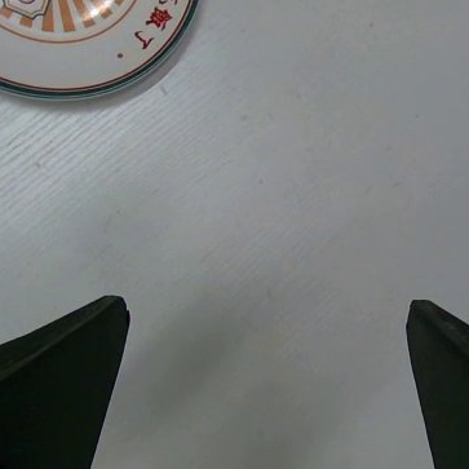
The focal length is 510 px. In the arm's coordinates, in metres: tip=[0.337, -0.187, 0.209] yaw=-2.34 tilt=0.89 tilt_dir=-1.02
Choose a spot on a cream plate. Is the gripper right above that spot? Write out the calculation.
Cream plate: pixel (38, 16)
Spot straight below the gripper: (189, 269)
Gap right in the image ≈ -0.090 m
Gap up in the image ≈ 0.154 m
Image right, in the arm's axes = (cos(yaw), sin(yaw)) = (cos(-2.34), sin(-2.34)) = (-0.696, -0.718)
Image up, in the arm's axes = (-sin(yaw), cos(yaw)) = (0.718, -0.696)
Move = gap right · image right + gap up · image up = -0.090 · (-0.696, -0.718) + 0.154 · (0.718, -0.696) = (0.173, -0.043) m
New position = tip + move = (0.337, -0.187) + (0.173, -0.043) = (0.510, -0.230) m
Length of the move = √(0.173² + (-0.043)²) = 0.178 m
Lined up (within 0.02 m)? 0.178 ≥ 0.02, so no
